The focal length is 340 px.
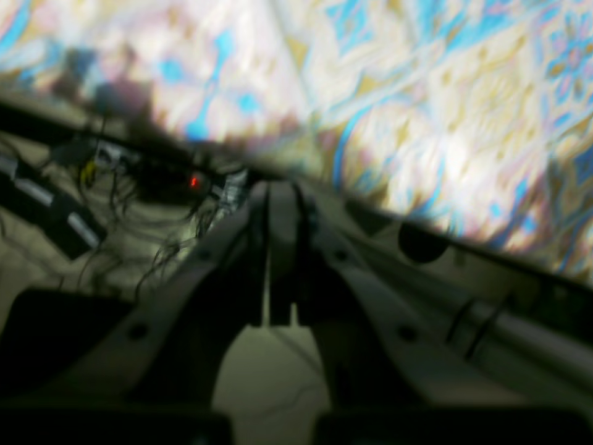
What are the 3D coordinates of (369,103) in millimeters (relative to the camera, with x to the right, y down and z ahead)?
(45, -73, 210)

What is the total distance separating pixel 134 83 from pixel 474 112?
0.719 feet

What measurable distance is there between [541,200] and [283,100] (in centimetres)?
23.6

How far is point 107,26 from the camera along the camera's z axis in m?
0.152

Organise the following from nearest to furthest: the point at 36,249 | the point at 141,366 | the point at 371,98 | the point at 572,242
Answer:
the point at 141,366
the point at 371,98
the point at 572,242
the point at 36,249

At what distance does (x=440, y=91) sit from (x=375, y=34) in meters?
0.060

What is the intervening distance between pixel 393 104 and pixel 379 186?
0.052 m

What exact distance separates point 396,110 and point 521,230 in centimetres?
15.7

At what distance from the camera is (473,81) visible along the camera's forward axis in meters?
0.235

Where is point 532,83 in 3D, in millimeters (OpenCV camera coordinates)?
(174, -103, 256)

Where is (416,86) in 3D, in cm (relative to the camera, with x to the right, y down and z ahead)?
(7.7, -8.7, 21.9)

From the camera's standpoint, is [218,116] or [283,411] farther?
[283,411]

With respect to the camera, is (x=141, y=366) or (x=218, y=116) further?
(x=218, y=116)

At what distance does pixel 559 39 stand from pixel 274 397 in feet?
3.606

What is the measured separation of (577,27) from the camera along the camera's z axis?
0.261 m

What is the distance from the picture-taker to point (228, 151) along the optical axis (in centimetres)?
18.7

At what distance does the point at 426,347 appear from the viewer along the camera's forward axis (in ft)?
0.204

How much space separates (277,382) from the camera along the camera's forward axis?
1.056 metres

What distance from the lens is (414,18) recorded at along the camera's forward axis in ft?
0.686

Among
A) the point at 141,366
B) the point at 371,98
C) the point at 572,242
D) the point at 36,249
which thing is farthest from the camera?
the point at 36,249

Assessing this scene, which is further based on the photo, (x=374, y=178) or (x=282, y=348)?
(x=282, y=348)

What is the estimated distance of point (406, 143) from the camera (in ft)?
0.739

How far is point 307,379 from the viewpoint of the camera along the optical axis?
1088mm
